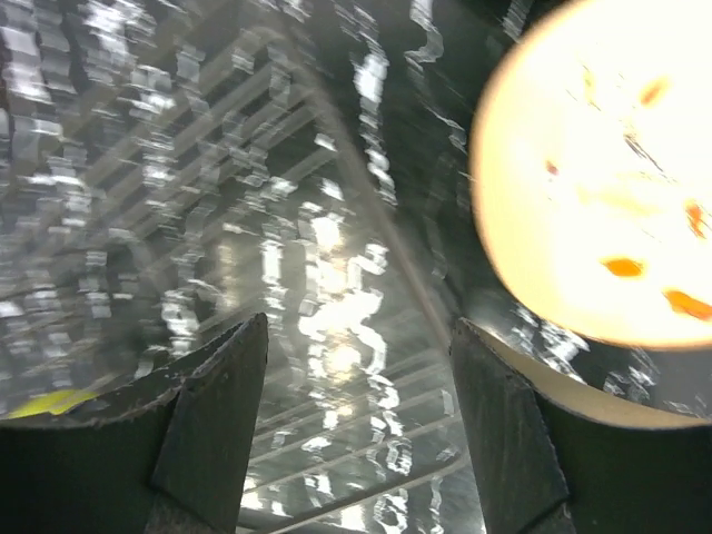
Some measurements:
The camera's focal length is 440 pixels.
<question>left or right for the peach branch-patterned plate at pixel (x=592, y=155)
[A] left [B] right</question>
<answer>[B]</answer>
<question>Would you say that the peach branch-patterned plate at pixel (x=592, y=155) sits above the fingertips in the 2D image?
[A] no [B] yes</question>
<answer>[B]</answer>
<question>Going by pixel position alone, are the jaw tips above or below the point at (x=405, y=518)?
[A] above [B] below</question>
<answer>[A]</answer>
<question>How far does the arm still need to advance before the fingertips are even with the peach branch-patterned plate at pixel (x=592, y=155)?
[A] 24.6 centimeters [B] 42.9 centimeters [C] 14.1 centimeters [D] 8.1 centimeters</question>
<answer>[C]</answer>
